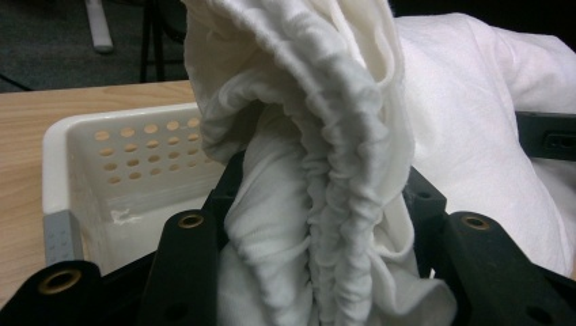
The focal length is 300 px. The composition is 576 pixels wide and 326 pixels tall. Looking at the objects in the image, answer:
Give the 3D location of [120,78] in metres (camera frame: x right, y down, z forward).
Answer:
(-0.656, -0.333, 1.151)

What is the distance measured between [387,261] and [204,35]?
0.078 metres

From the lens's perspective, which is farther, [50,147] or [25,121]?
[25,121]

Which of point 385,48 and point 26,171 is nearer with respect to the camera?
point 385,48

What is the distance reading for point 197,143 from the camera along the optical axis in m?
0.236

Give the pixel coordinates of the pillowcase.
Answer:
(333,184)

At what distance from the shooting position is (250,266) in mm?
68

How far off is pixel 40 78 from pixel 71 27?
356 millimetres

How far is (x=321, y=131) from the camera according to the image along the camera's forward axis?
6.9 centimetres

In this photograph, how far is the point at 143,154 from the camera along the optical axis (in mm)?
218

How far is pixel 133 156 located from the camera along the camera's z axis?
216 millimetres

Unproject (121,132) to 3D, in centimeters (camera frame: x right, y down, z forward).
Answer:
(-11.1, -2.0, 19.8)

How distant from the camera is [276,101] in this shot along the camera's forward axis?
0.246 feet

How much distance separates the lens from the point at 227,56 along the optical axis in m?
0.083

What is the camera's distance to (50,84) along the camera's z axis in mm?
1046

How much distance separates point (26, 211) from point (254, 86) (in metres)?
0.233

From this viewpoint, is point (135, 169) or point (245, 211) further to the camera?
point (135, 169)

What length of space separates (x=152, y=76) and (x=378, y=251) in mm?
1207
